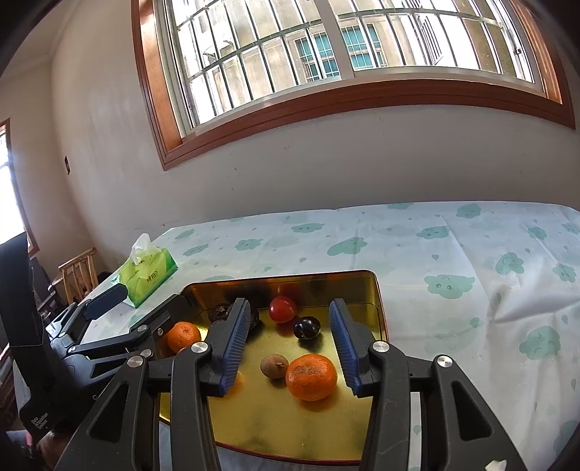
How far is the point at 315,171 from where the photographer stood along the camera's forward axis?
607 mm

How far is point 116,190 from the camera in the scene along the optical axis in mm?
1071

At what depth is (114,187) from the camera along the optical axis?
106.6 cm

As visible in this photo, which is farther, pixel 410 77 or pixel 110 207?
pixel 110 207

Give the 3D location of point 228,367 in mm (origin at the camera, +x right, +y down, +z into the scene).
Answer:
(-23, 49, 71)

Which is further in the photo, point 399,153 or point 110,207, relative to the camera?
point 110,207

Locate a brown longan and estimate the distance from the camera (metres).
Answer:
(274, 366), 0.172 metres

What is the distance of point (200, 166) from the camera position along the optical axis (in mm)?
752

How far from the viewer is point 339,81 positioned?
0.530 metres

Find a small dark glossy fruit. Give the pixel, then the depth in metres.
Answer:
(307, 327), 0.206 metres

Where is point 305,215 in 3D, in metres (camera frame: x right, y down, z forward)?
(0.037, -0.046, 0.518)

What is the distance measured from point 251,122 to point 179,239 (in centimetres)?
40.7

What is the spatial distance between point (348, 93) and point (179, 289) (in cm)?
57.5

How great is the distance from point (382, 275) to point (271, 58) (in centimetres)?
86.0

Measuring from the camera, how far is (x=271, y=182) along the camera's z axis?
0.678 m

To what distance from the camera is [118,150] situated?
0.898 metres

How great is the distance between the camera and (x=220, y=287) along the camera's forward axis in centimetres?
26.6

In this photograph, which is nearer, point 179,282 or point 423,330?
point 423,330

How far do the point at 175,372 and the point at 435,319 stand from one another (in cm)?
23.4
